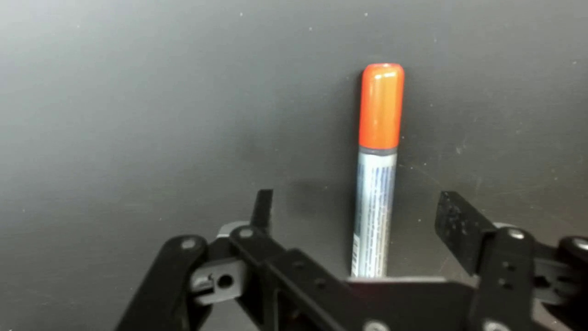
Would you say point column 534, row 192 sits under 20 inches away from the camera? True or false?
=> True
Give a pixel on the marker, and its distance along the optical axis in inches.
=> column 377, row 184, 6.4 inches
